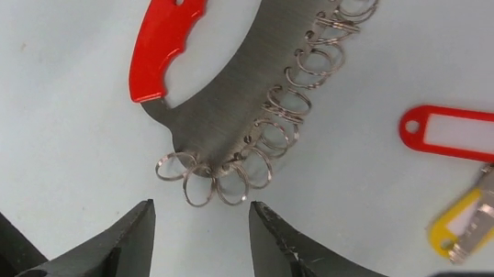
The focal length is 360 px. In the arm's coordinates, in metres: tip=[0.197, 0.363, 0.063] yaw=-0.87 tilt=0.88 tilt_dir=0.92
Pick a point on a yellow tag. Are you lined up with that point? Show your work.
Yellow tag: pixel (454, 221)
Where the gripper would land if it went straight down: (226, 196)
Error right in the image ≈ 0.111 m
Error up in the image ≈ -0.010 m
Image right, in the arm's axes = (cos(yaw), sin(yaw)) = (cos(-0.87), sin(-0.87)) = (0.645, -0.764)
Image up, in the arm's axes = (-sin(yaw), cos(yaw)) = (0.764, 0.645)
Move = error right × image right + error up × image up = 0.111 × (0.645, -0.764) + (-0.010) × (0.764, 0.645) = (0.064, -0.091) m
Goal = tip + move = (0.197, 0.363) + (0.064, -0.091) = (0.261, 0.272) m
Distance to move = √(0.064² + (-0.091)²) = 0.111 m
Lined up (within 0.02 m)? 0.111 ≥ 0.02, so no
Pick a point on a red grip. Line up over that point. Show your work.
Red grip: pixel (178, 2)
Where the gripper would land if it went straight down: (226, 196)
Error right in the image ≈ -0.025 m
Error up in the image ≈ 0.106 m
Image right, in the arm's axes = (cos(yaw), sin(yaw)) = (cos(-0.87), sin(-0.87)) = (0.645, -0.764)
Image up, in the arm's axes = (-sin(yaw), cos(yaw)) = (0.764, 0.645)
Move = error right × image right + error up × image up = -0.025 × (0.645, -0.764) + 0.106 × (0.764, 0.645) = (0.065, 0.087) m
Goal = tip + move = (0.197, 0.363) + (0.065, 0.087) = (0.262, 0.450) m
Distance to move = √(0.065² + 0.087²) = 0.109 m
Lined up to begin with (within 0.02 m)? 0.109 ≥ 0.02, so no
